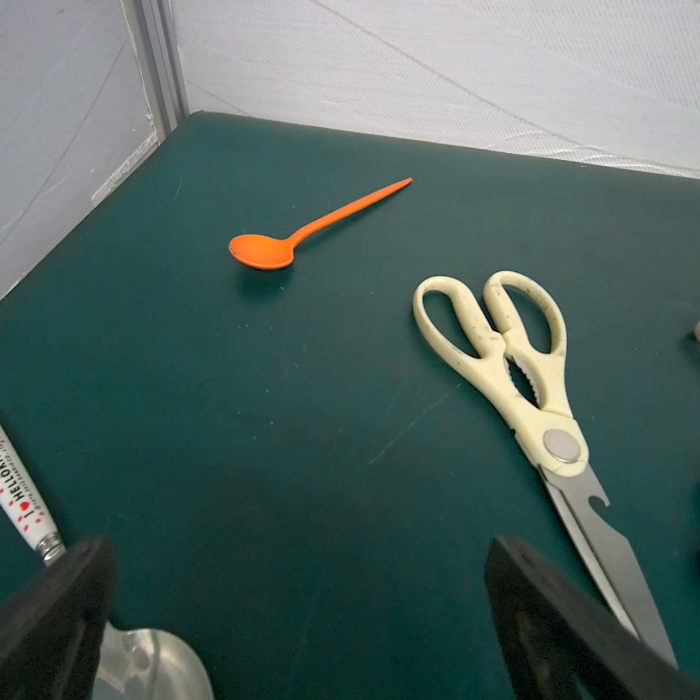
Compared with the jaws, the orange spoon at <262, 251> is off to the left.
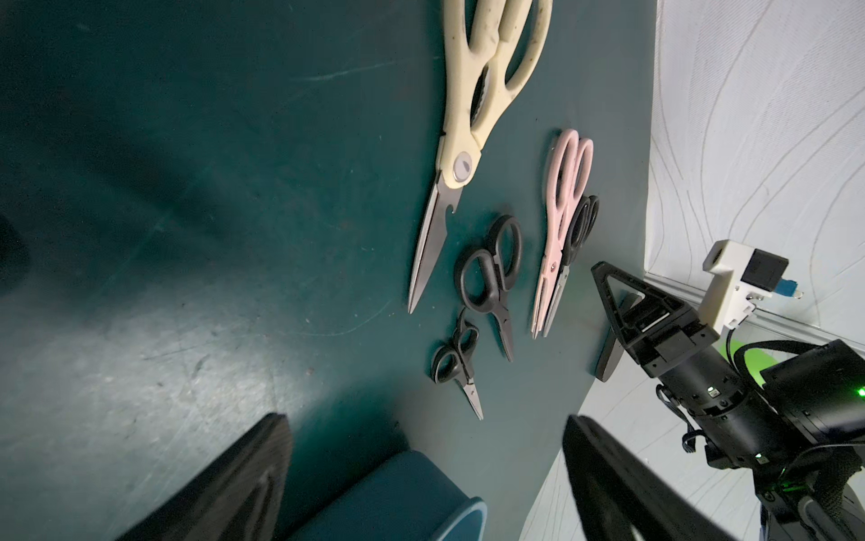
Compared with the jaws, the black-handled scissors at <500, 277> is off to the right.
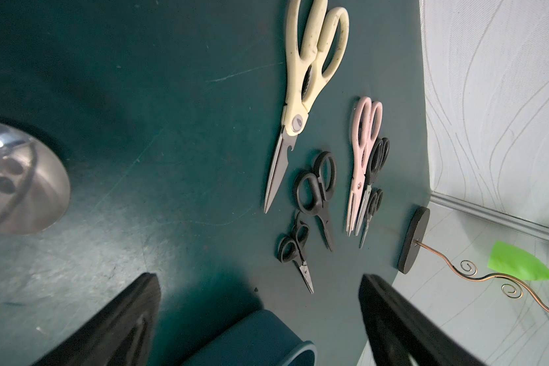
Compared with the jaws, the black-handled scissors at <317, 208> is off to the right.
